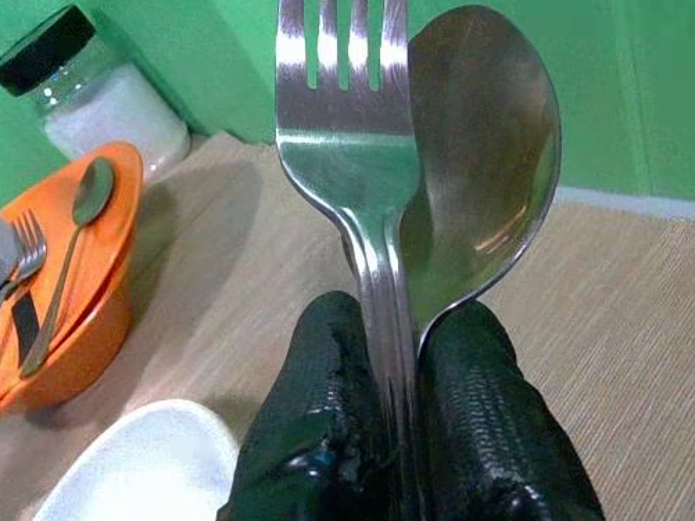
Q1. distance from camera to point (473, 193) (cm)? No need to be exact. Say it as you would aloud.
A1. Eleven centimetres.

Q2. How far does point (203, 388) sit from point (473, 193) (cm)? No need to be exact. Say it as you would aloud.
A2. Twenty-three centimetres.

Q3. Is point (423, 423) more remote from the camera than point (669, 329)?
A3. No.

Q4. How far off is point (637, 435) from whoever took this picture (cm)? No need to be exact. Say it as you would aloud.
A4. Eighteen centimetres.

